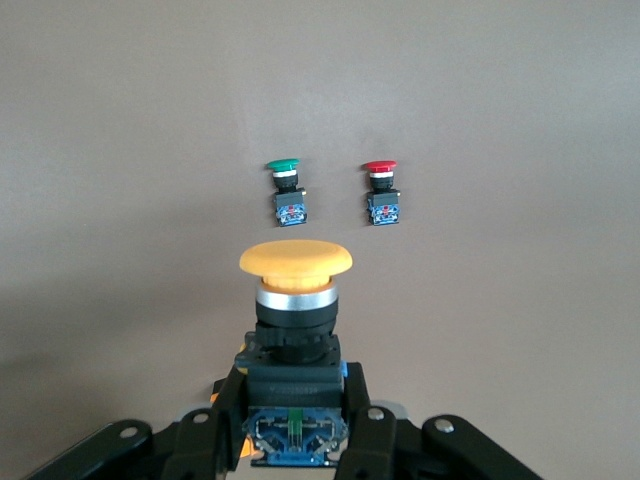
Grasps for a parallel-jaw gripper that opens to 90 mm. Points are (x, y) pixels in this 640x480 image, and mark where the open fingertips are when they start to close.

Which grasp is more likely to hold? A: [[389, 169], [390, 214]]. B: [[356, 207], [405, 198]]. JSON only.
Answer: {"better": "B", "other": "too_narrow"}

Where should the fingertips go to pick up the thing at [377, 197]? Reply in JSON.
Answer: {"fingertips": [[359, 194], [402, 191]]}

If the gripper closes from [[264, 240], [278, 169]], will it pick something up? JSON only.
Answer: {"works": false, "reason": "finger_hits_object"}

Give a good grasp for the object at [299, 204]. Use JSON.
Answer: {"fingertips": [[265, 194], [312, 189]]}

